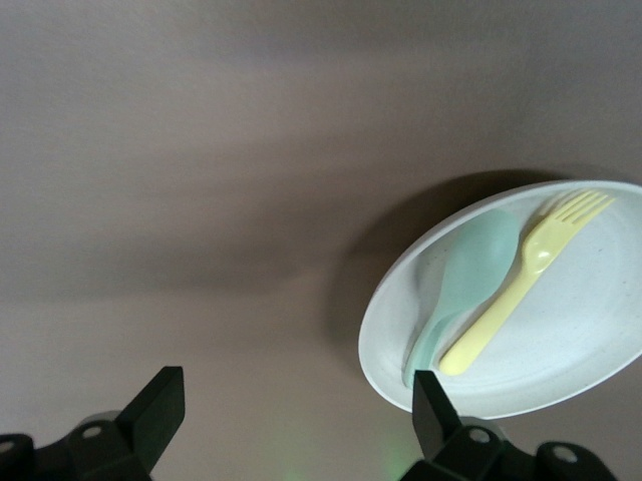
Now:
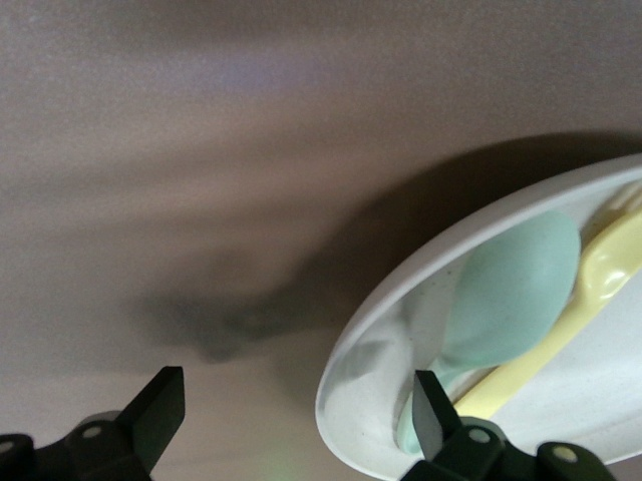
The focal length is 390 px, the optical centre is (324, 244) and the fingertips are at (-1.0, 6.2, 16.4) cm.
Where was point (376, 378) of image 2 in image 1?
[393, 328]
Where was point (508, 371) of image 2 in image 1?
[481, 322]
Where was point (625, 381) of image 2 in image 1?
[563, 342]
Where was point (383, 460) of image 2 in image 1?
[395, 393]
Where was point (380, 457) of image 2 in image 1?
[393, 390]
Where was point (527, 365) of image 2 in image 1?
[493, 319]
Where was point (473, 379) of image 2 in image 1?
[459, 332]
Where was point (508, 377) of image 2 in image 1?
[482, 327]
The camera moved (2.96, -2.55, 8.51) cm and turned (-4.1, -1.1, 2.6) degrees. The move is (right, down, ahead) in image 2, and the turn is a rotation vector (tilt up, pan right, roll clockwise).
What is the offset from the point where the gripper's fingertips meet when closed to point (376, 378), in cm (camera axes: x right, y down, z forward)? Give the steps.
Match in image 1: (393, 328)
Lens distortion: small
Without the rotation = (393, 328) rotated by (4.1, 1.1, -2.6) degrees = (403, 296)
Disparity in y = 296 - 378 = -82 px
Pixels from centre = 296 - 244 = 52 px
Depth = (focal length · move down - pixels from centre · move ahead) / disparity = (390 · (-2.55) - 52 · 8.51) / (-82) = (-994.5 - 442.52) / (-82) = -1437.02 / (-82) = 17.5 cm
Right of the camera = (x - centre x) · depth / focal length = (376 - 324) · 17.5 / 390 = 2.3 cm
Down from the camera = (y - centre y) · depth / focal length = (378 - 244) · 17.5 / 390 = 6.0 cm
Offset = (right, down, depth) - fingertips = (2.3, 6.0, 17.5) - (-1.0, 6.2, 16.4) = (3.3, -0.2, 1.1) cm
Between the fingers? maybe
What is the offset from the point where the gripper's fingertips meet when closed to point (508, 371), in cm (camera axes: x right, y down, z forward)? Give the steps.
Match in image 1: (481, 322)
Lens distortion: small
Without the rotation = (481, 322) rotated by (4.1, 1.1, -2.6) degrees = (491, 287)
Disparity in y = 287 - 371 = -84 px
Pixels from centre = 287 - 244 = 43 px
Depth = (focal length · move down - pixels from centre · move ahead) / disparity = (390 · (-2.55) - 43 · 8.51) / (-84) = (-994.5 - 365.93) / (-84) = -1360.43 / (-84) = 16.2 cm
Right of the camera = (x - centre x) · depth / focal length = (508 - 324) · 16.2 / 390 = 7.6 cm
Down from the camera = (y - centre y) · depth / focal length = (371 - 244) · 16.2 / 390 = 5.3 cm
Offset = (right, down, depth) - fingertips = (7.6, 5.3, 16.2) - (-1.0, 6.2, 16.4) = (8.6, -0.9, -0.2) cm
Between the fingers? no
